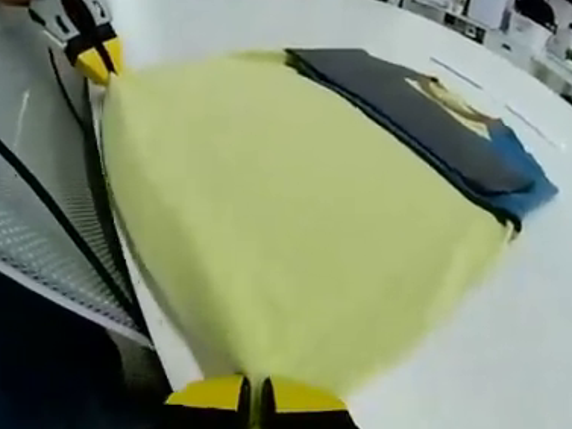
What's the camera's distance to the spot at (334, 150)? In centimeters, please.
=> 24.1 cm
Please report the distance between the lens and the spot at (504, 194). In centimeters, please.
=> 23.0 cm
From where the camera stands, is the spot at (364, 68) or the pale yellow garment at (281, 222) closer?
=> The pale yellow garment at (281, 222)
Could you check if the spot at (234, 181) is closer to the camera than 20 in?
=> Yes
